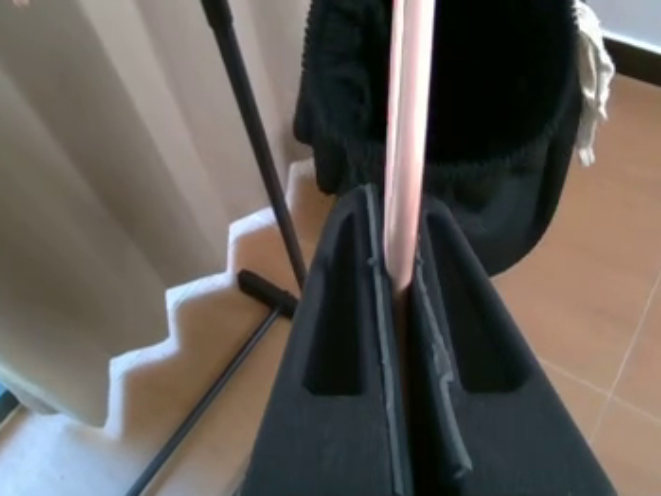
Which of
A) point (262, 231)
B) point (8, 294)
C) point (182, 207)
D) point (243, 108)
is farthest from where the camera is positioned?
point (262, 231)

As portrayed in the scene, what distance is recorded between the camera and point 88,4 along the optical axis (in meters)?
0.763

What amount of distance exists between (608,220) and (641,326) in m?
0.240

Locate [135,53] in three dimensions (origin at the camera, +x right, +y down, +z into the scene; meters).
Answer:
(-0.285, -0.284, 0.900)

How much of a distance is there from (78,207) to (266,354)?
46.1cm

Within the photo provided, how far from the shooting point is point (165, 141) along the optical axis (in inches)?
39.44

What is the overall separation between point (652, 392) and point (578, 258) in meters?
0.287

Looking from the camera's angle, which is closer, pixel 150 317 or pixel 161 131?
pixel 161 131

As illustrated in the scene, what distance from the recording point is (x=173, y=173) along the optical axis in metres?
1.035

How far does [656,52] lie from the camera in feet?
4.516

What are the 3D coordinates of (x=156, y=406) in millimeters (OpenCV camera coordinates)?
(-333, 302, 1190)

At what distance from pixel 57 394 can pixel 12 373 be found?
11.7cm

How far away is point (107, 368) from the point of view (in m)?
1.179

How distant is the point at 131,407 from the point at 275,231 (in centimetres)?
46.8

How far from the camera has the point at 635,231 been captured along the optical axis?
123.0 cm

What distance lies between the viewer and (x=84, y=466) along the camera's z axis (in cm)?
114.3

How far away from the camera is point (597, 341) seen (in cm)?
112.0

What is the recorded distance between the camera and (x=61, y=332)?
1.037 meters

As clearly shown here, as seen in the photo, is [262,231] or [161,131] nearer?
[161,131]

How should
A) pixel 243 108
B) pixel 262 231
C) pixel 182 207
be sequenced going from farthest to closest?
1. pixel 262 231
2. pixel 182 207
3. pixel 243 108

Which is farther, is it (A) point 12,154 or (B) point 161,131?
(B) point 161,131

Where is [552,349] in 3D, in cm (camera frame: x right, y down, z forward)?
(40.8, 18.7, 113.2)

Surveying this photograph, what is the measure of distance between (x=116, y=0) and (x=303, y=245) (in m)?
0.658
